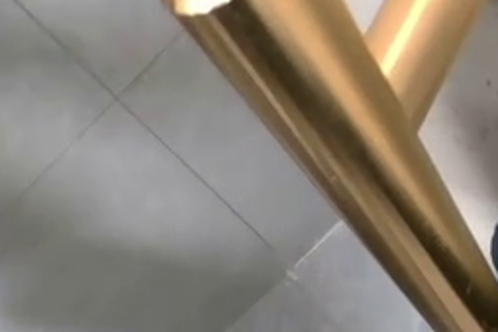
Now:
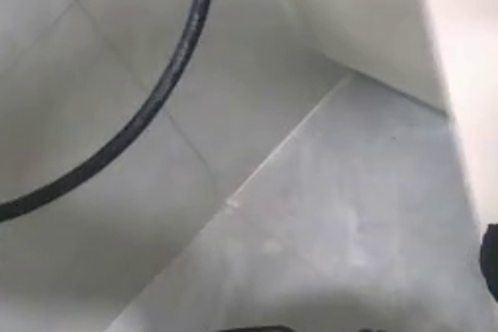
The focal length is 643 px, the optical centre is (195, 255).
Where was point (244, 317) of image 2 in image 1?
out of view
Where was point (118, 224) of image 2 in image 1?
[172, 292]
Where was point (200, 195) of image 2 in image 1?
[263, 267]
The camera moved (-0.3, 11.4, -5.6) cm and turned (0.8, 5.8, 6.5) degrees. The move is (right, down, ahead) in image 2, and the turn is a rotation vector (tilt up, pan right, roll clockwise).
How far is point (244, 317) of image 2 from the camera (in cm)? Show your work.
In image 1: out of view, so can't triangulate
Depth by eye ≈ 91.9 cm
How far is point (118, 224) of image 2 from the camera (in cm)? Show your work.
In image 1: (172, 292)
Lens distortion: small
With the camera's turn undone = (172, 292) rotated by (-0.8, -5.8, -6.5) degrees = (111, 307)
Parallax in y = 307 - 224 = 83 px
Pixels from centre = 307 - 255 = 52 px
Depth = (focal length × move down - pixels from centre × move ahead) / parallax = (643 × 11.4 - 52 × (-5.6)) / 83 = (7330.2 - (-291.2)) / 83 = 7621.4 / 83 = 91.8 cm
